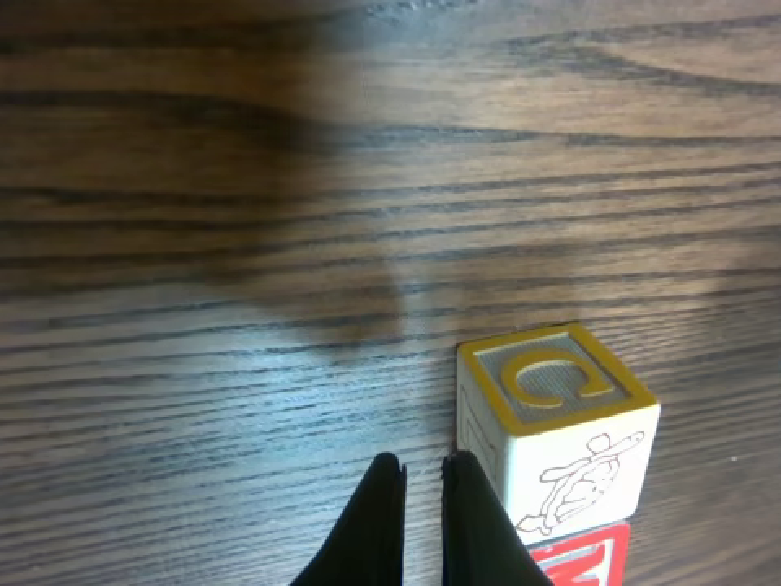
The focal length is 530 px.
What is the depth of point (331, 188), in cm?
9.1
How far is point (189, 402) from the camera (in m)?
0.104
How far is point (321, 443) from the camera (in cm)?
11.7
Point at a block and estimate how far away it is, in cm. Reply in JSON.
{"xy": [555, 407], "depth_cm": 9.5}
